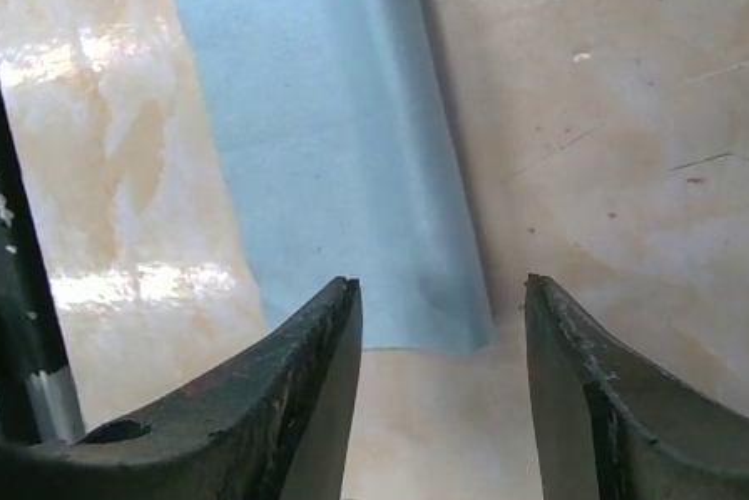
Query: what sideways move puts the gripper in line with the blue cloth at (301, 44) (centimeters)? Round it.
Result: 3 cm left.
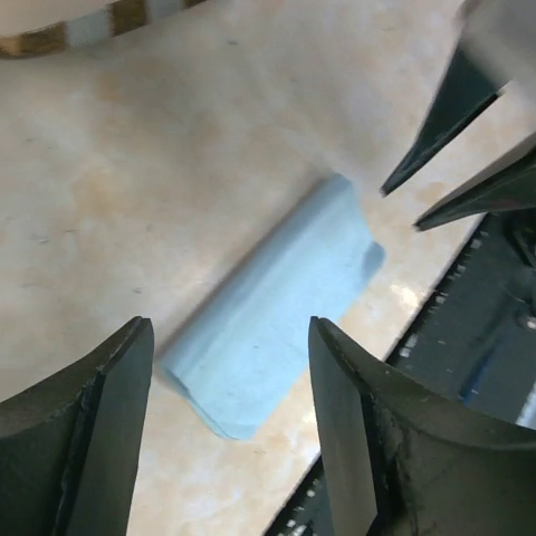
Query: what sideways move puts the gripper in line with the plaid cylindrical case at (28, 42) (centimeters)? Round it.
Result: 6 cm left.
